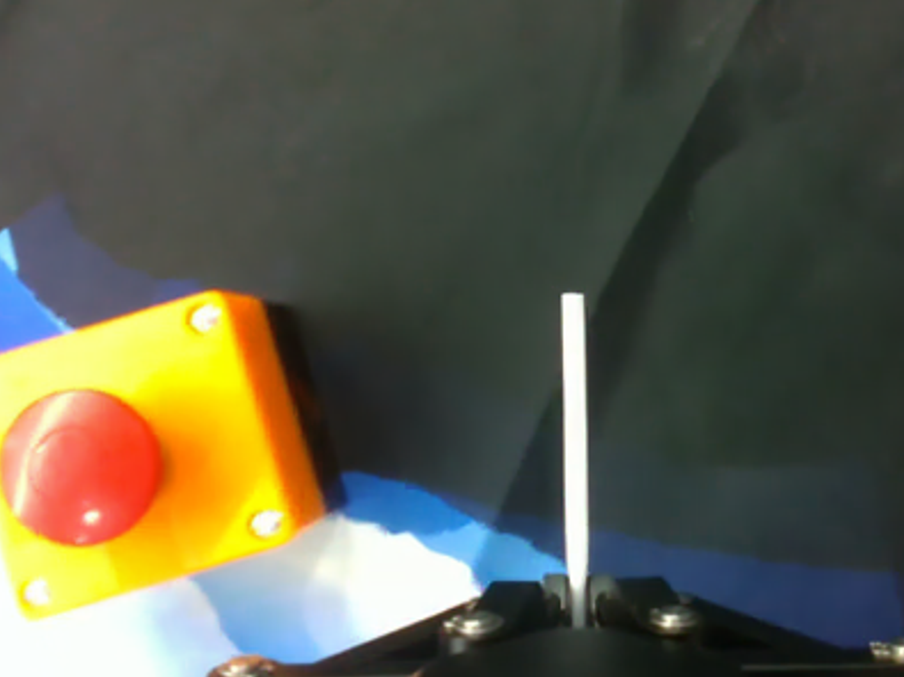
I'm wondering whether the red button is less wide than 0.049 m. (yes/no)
Yes
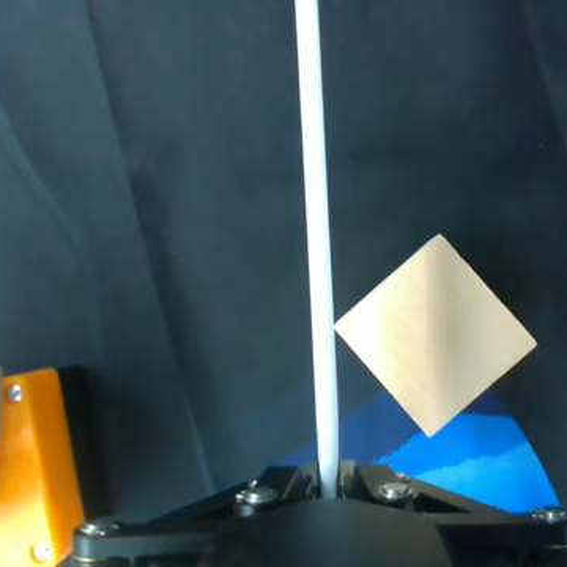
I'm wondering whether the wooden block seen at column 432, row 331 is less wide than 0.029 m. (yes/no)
No
